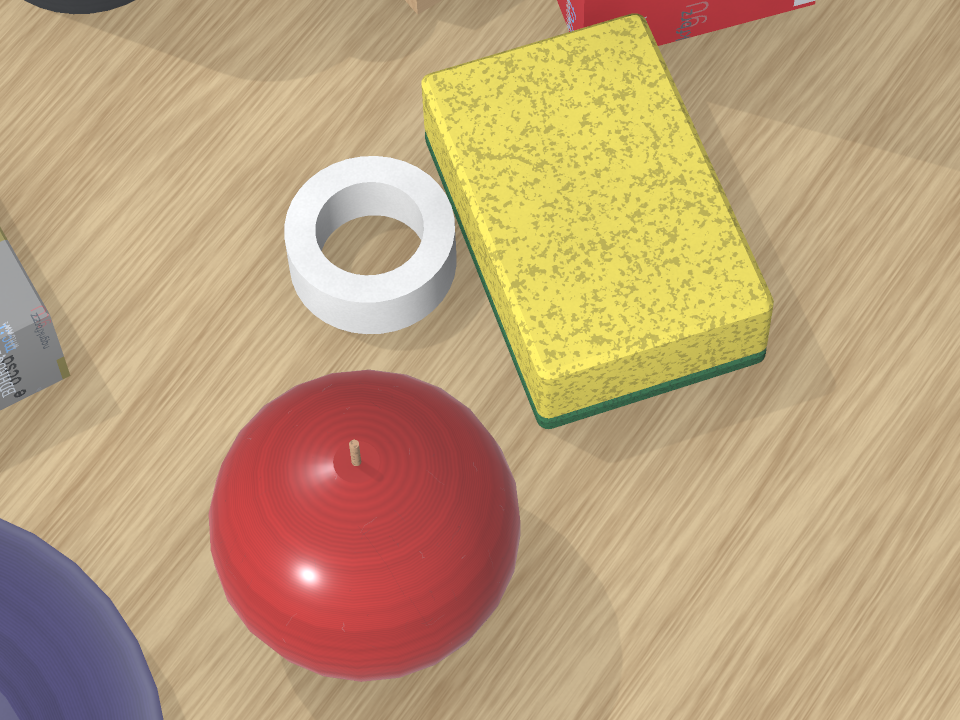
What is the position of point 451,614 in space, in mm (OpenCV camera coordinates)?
(-7, 66, 688)

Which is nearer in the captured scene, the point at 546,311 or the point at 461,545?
the point at 461,545

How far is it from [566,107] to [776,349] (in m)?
0.094

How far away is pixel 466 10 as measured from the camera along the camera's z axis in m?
0.840

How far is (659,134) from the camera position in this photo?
77.7cm

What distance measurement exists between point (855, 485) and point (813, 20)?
16.2 cm

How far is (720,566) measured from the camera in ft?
2.455

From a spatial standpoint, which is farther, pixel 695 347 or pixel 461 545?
pixel 695 347

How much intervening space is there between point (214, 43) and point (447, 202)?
4.12 inches

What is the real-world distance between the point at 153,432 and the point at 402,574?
12.6 cm

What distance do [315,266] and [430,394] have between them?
0.088 m

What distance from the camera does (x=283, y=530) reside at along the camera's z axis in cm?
67.9

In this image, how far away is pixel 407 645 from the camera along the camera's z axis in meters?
0.688

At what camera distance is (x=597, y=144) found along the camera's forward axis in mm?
776

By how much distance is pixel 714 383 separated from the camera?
0.776m

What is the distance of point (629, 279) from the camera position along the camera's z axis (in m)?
0.754

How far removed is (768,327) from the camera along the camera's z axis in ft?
2.496

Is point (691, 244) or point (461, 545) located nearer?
point (461, 545)

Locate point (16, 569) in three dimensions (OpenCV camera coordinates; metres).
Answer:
(-0.128, 0.058, 0.736)

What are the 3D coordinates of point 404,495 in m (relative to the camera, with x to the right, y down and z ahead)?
(-0.019, 0.035, 0.678)

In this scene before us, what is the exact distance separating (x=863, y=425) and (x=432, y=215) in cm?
14.0
